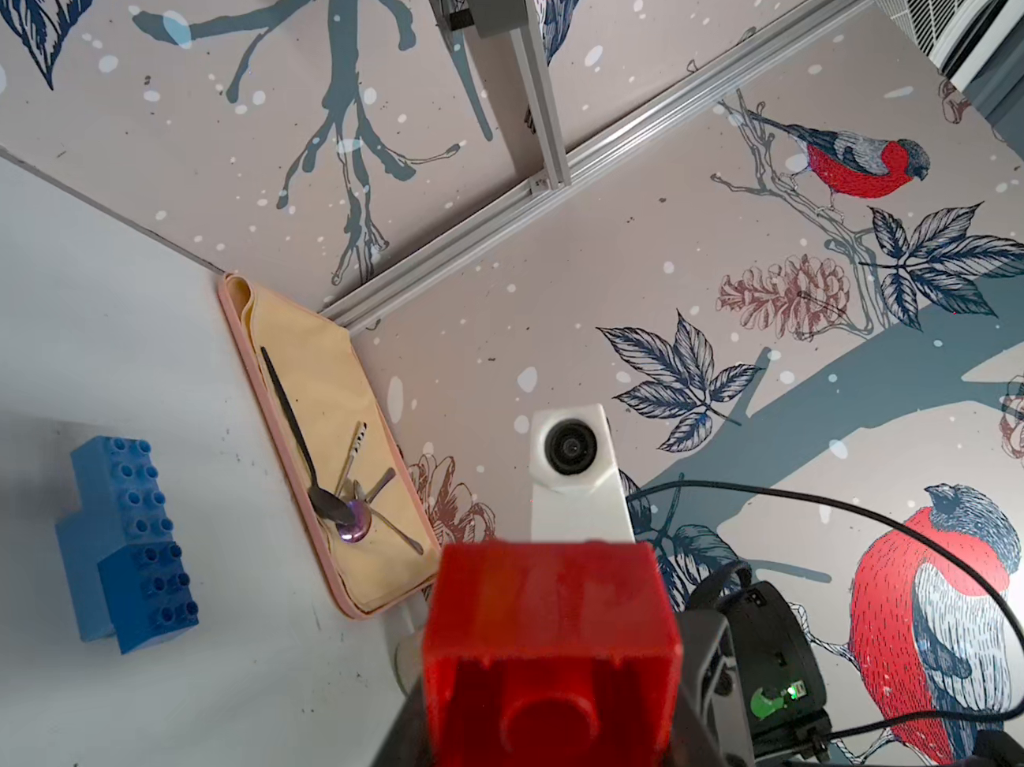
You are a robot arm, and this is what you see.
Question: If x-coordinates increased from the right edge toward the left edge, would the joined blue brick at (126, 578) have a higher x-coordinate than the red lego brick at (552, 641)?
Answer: yes

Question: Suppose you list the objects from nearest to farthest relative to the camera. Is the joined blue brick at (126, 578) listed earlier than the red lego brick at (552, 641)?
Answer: no

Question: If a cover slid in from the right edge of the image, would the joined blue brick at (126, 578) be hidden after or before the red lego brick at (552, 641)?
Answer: after

